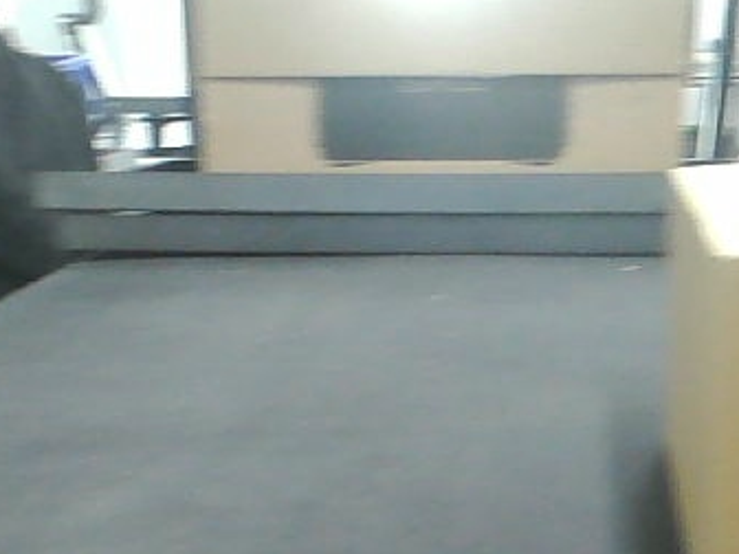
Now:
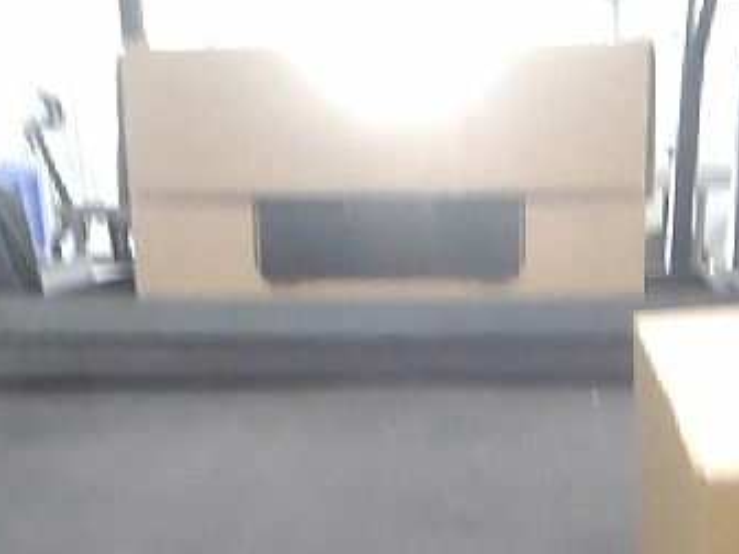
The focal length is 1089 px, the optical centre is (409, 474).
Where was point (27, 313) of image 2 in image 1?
[101, 188]
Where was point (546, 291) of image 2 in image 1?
[587, 170]
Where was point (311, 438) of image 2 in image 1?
[367, 300]
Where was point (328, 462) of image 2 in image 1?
[384, 319]
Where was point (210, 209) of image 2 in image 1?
[270, 89]
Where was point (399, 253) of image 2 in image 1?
[447, 132]
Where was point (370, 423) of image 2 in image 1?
[420, 288]
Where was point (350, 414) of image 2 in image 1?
[402, 281]
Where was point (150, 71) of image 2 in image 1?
out of view
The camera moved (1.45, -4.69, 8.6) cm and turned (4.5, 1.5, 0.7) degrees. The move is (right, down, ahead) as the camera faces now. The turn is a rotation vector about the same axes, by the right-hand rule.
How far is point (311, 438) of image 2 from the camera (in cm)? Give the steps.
In image 1: (367, 300)
Lens distortion: small
With the camera's turn undone = (367, 300) rotated by (-4.5, -1.5, -0.7) degrees = (337, 387)
Shift in y = 387 − 438 = -51 px
Pixels from centre = 387 − 474 = -87 px
Depth = (focal length × move down − pixels from centre × move ahead) / shift = (1089 × (-4.69) − (-87) × 8.6) / (-51) = (-5107.41 − (-748.2)) / (-51) = -4359.21 / (-51) = 85.5 cm
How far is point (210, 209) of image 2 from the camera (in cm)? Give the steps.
In image 1: (270, 89)
Lens distortion: small
With the camera's turn undone = (270, 89) rotated by (-4.5, -1.5, -0.7) degrees = (241, 183)
Shift in x = 241 − 210 = 31 px
Pixels from centre = 241 − 409 = -168 px
Depth = (focal length × move right − pixels from centre × move ahead) / shift = (1089 × 1.45 − (-168) × 8.6) / 31 = (1579.05 − (-1444.8)) / 31 = 3023.85 / 31 = 97.5 cm
